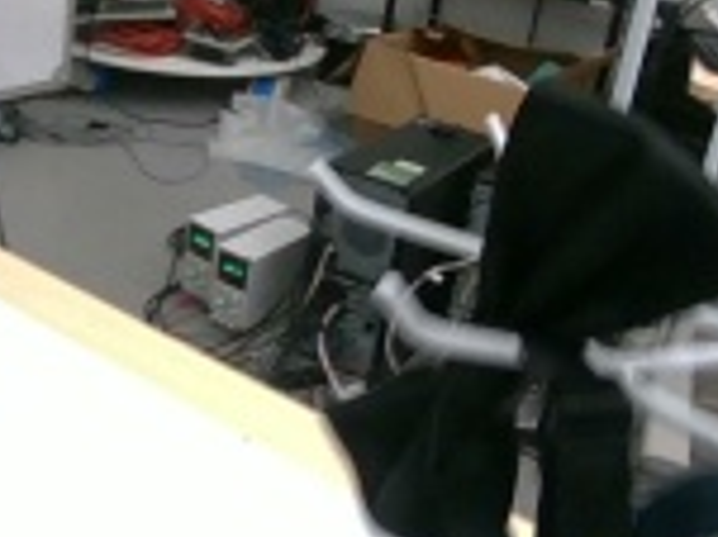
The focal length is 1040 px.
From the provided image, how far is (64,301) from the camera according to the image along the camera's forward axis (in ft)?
2.01

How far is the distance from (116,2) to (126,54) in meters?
0.27

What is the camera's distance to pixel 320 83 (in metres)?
3.43

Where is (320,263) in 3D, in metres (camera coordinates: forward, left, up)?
(1.816, 0.071, 0.010)

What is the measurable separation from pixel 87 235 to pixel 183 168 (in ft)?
1.54

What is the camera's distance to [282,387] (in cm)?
180.5

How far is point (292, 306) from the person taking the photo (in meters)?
1.93

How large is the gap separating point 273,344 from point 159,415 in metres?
1.41

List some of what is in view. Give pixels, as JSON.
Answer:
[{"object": "black cloth", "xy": [572, 330]}]

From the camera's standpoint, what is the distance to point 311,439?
0.52 m

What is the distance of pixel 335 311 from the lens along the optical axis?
1828 mm

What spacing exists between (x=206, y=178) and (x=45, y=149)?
429mm

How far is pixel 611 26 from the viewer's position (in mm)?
2991

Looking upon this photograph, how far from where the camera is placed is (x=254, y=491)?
465 millimetres

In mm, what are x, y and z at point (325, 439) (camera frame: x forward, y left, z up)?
(524, 18, -84)
